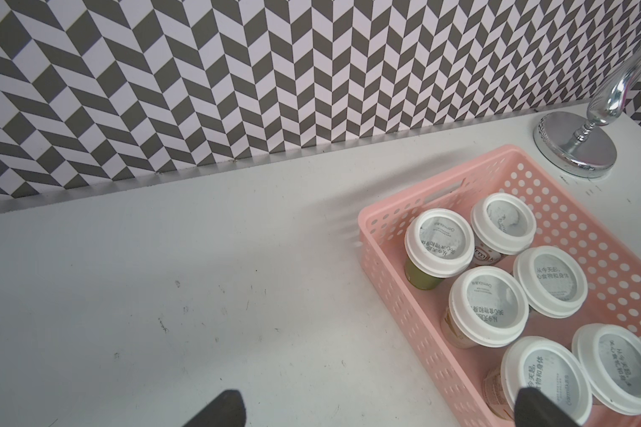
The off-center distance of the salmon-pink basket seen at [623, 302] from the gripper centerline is 298 mm to the right.
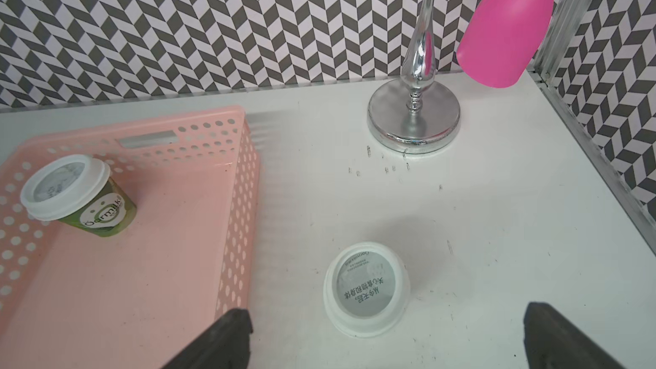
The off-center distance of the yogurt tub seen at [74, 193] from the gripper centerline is 305 mm to the left.
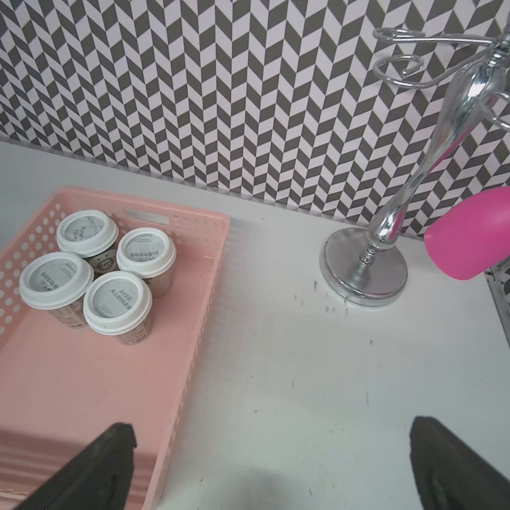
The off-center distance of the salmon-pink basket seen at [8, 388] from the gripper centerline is 286 mm to the left.
